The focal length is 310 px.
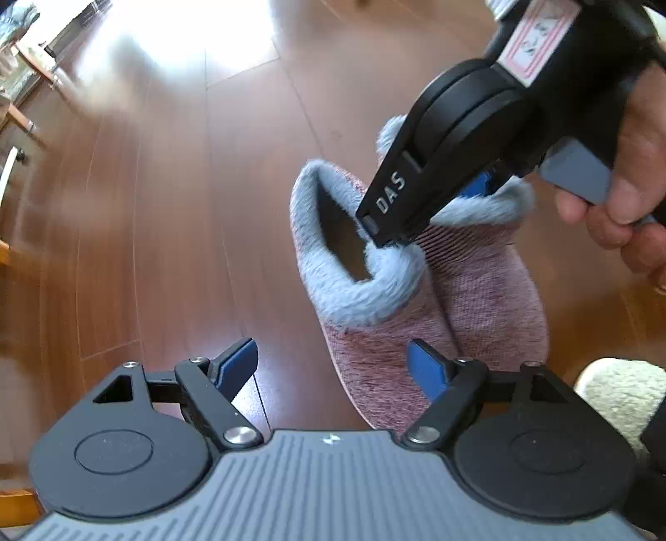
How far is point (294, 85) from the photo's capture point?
1.533 ft

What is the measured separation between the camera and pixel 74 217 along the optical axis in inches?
18.72

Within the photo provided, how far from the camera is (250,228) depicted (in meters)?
0.398

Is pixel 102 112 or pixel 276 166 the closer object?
pixel 276 166

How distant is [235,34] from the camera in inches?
22.39

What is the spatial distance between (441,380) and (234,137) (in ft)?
1.582

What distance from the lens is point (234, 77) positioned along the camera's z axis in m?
0.502

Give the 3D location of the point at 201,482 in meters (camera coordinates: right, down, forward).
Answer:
(-0.026, 0.039, 0.045)

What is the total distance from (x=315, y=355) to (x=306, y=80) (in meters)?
0.458

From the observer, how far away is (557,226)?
274 mm

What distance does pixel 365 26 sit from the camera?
508 mm

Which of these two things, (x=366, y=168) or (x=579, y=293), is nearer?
(x=579, y=293)

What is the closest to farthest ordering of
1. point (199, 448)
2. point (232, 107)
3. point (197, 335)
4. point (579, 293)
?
1. point (199, 448)
2. point (579, 293)
3. point (197, 335)
4. point (232, 107)

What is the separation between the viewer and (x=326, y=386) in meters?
0.329

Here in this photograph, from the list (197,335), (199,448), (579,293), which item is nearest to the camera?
(199,448)

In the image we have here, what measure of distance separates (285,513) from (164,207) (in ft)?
1.633

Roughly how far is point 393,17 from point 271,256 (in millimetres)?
621

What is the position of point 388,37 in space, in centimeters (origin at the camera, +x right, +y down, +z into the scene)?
(10.8, -49.0, 48.8)

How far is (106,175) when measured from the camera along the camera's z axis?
48.8 centimetres

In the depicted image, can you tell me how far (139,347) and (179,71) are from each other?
633 millimetres

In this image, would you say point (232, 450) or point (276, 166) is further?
point (276, 166)

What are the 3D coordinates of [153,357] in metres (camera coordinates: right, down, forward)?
(-0.253, 0.114, 0.364)

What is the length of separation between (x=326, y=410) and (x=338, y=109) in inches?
16.95
